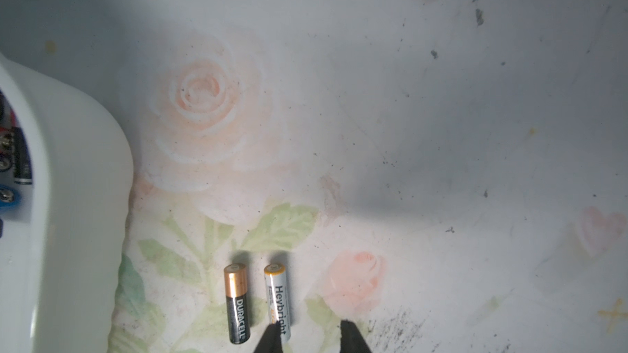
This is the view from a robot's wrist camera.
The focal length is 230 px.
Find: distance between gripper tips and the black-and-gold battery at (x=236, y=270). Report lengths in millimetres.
My estimate: 70 millimetres.
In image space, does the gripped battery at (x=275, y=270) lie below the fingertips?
No.
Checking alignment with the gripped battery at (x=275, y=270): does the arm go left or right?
left
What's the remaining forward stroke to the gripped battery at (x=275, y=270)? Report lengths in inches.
Estimated 2.0 inches.
